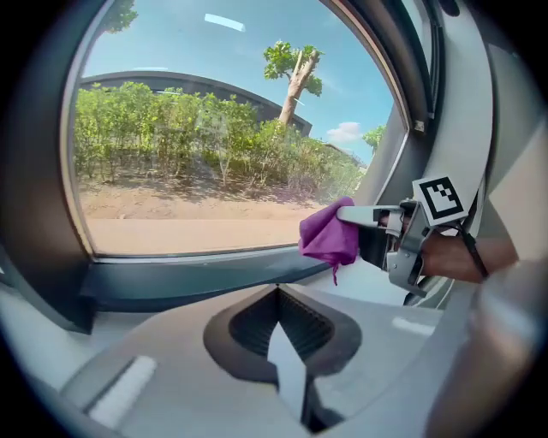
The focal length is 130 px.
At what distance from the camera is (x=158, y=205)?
0.592 m

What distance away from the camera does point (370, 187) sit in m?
0.549

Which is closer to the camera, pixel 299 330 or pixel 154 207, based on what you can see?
pixel 299 330

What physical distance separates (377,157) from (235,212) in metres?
0.872

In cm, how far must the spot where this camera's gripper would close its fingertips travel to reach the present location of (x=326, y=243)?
13.3

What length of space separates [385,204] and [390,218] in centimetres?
46.2

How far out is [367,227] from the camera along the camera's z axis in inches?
6.80

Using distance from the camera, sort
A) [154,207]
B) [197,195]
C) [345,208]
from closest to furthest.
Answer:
[345,208], [154,207], [197,195]

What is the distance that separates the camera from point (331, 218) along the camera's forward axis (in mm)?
224

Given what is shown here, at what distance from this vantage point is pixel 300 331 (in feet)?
0.243

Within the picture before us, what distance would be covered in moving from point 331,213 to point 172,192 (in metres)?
1.008

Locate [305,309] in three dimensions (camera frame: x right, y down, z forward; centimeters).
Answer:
(2.0, 5.7, 7.0)

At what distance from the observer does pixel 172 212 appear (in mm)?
595

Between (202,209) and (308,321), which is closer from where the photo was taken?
(308,321)

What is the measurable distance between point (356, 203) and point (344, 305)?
703mm

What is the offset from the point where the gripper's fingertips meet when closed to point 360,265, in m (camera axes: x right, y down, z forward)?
(0.357, 0.142, 0.360)

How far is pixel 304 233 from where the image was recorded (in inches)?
9.47

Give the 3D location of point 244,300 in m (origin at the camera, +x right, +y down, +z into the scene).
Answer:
(-0.020, 0.056, 0.079)

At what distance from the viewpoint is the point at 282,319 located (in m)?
0.097

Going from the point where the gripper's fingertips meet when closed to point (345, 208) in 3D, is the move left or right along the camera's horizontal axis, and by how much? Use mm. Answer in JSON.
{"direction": "right", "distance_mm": 118}

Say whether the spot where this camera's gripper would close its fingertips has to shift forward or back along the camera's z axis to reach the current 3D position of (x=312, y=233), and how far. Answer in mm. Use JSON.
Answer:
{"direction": "forward", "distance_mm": 124}

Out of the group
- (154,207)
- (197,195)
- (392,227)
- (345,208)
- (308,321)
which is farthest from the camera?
(197,195)

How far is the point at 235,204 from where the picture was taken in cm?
91.5

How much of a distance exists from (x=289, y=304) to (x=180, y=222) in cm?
50.0

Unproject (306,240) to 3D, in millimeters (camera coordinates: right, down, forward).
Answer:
(62, 40, 237)

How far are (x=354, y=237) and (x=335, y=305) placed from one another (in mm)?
172
